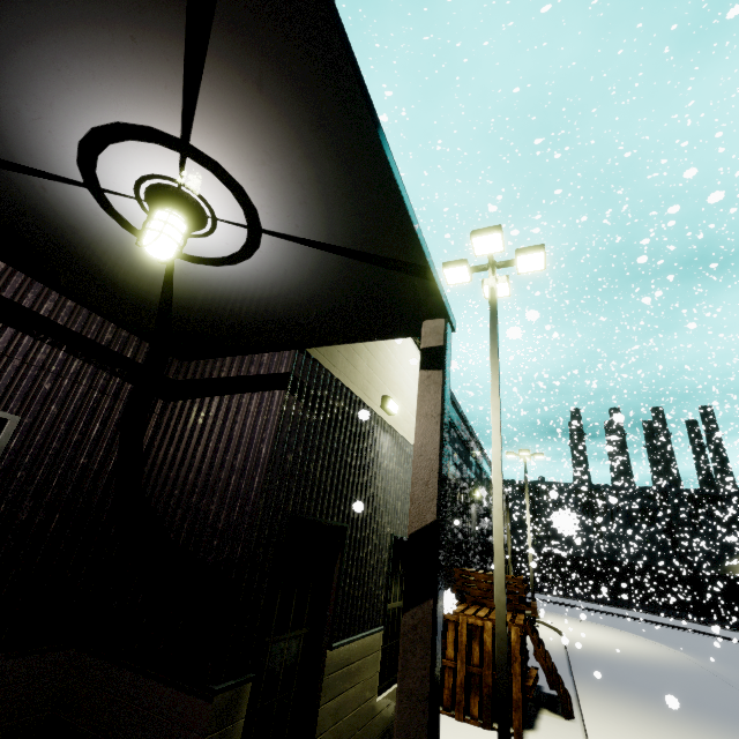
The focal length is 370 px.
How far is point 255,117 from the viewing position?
2057mm

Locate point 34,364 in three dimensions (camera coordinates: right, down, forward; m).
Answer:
(-3.47, -0.05, 3.82)

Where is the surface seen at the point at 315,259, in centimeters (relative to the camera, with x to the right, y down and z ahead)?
(-44, -91, 305)

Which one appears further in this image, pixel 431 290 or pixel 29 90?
pixel 431 290

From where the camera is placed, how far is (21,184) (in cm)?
270

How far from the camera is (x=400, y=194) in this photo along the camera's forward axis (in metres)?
2.40

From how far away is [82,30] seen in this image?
70.1 inches

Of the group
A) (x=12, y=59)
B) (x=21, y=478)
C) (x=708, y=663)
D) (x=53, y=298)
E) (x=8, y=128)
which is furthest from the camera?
(x=708, y=663)

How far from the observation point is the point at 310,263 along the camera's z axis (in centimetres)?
312

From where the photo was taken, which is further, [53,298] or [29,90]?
[53,298]

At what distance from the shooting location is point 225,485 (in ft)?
13.5

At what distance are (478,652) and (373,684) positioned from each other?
3.89 meters

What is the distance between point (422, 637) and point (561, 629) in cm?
2385

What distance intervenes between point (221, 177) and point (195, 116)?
0.39m

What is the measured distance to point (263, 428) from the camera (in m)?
4.27

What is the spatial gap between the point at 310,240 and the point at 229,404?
2.65 meters

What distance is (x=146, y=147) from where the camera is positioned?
231 cm

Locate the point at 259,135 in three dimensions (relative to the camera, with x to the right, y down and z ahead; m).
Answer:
(-0.64, -1.36, 2.15)

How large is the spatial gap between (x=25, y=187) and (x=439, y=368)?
11.5 ft

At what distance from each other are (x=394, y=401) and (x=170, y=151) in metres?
5.53

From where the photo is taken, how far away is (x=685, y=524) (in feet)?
172

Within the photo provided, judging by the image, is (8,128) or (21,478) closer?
(8,128)

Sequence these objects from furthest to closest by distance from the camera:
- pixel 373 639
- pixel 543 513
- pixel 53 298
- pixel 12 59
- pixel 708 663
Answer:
pixel 543 513 > pixel 708 663 > pixel 373 639 > pixel 53 298 > pixel 12 59
